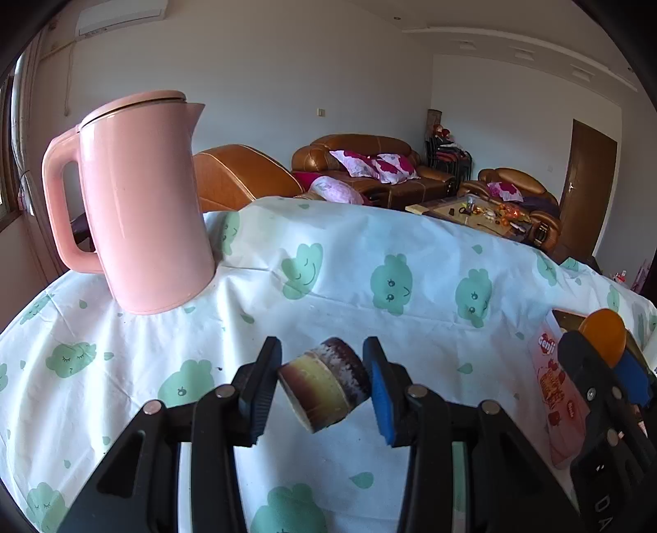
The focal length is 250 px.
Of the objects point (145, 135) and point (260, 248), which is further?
point (260, 248)

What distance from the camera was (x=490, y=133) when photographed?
2.859 m

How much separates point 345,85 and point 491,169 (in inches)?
98.85

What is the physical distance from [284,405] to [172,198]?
20.0 centimetres

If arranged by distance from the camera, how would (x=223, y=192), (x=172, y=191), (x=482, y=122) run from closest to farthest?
(x=172, y=191) < (x=223, y=192) < (x=482, y=122)

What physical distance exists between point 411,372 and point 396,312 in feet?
0.234

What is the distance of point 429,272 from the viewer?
0.811 ft

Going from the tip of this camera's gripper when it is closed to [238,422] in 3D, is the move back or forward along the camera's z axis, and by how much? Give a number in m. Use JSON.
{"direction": "back", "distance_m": 0.063}

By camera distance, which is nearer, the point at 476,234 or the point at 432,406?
the point at 432,406

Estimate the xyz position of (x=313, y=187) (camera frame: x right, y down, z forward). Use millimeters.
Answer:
(-42, -487, 1258)

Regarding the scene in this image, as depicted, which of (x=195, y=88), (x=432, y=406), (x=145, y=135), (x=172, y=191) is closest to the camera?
(x=432, y=406)

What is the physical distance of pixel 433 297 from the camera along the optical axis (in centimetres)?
24.1

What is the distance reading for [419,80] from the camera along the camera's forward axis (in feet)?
9.663

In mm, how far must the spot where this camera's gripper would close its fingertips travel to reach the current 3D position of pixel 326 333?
81

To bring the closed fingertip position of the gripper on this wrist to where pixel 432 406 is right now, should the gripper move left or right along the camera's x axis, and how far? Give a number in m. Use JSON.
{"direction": "right", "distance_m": 0.036}

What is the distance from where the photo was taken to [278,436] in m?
0.132

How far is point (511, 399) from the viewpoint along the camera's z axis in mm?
143

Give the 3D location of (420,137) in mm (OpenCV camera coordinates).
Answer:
(1706, -2473, 3568)

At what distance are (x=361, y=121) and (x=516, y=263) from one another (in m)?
3.212

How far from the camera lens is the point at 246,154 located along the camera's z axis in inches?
42.21

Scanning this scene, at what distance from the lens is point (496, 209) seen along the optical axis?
5.585ft

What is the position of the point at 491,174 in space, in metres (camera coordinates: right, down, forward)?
(2.577, -1.611, 2.910)

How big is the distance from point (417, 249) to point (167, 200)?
257 mm

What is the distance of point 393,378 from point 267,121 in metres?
2.534

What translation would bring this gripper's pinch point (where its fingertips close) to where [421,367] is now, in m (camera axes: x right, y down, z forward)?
(0.079, 0.034, 0.049)

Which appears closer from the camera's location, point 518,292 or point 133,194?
point 133,194

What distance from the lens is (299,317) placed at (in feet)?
0.744
